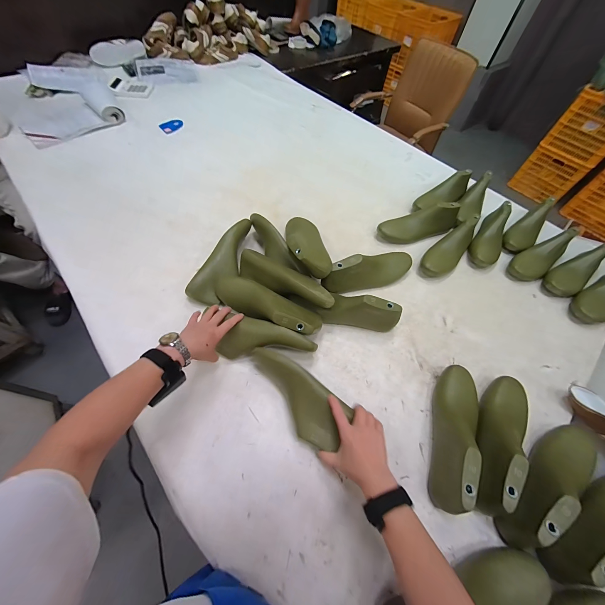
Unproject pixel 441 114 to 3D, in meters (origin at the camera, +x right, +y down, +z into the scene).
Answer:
(0.897, -1.219, 1.658)

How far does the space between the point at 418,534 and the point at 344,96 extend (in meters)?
2.419

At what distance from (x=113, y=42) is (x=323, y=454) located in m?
2.158

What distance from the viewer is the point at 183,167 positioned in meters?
0.947

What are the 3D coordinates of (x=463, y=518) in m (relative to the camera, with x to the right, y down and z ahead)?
(0.288, 0.385, 0.457)

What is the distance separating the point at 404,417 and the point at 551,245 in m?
0.702

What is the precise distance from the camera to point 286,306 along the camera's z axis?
0.571 meters

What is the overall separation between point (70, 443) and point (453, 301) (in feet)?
2.632

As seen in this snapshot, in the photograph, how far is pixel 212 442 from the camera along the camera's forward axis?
0.495m

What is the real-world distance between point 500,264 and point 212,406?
0.885 metres

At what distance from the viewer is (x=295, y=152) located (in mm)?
1040

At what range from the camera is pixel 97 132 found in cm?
101.5

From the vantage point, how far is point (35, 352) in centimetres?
125.0

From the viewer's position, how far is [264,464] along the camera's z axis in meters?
0.479

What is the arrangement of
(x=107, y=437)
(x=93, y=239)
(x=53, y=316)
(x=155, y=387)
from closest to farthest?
(x=107, y=437) < (x=155, y=387) < (x=93, y=239) < (x=53, y=316)

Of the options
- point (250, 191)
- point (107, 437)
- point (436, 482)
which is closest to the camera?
point (107, 437)

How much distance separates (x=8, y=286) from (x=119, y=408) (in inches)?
59.51

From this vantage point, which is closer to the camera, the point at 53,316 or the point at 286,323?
the point at 286,323

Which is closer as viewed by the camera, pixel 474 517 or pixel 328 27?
pixel 474 517

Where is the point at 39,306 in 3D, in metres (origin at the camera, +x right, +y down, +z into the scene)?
(-1.336, 0.020, 1.302)

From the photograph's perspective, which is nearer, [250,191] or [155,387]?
[155,387]

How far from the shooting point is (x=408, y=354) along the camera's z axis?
614mm

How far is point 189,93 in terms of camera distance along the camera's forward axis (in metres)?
1.269
